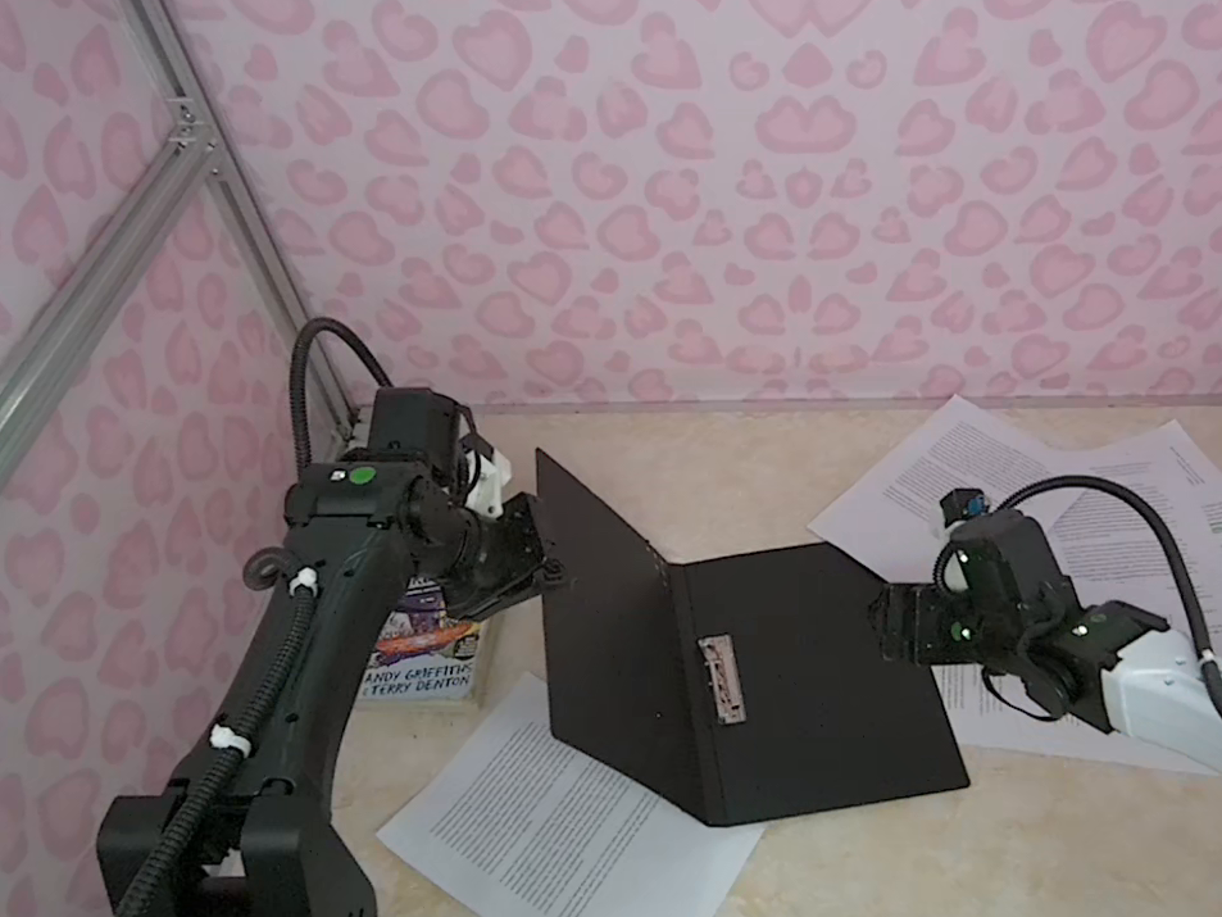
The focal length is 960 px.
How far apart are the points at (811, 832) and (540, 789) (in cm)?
25.9
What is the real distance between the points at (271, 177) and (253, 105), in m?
0.08
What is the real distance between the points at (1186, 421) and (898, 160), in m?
0.52
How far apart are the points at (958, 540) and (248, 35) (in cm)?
80.5
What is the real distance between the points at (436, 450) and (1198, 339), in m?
0.95
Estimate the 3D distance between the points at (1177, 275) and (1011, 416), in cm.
25.3
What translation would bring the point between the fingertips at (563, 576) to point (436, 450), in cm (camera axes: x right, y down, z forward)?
-6.0, -10.3, -15.4
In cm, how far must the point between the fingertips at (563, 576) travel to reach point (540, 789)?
22.7
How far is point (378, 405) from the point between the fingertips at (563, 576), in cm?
23.7
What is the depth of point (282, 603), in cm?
51.9
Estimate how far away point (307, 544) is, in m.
0.55
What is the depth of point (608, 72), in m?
0.94
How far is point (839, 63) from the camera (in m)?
0.94
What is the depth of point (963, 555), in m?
0.71
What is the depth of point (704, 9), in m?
0.90
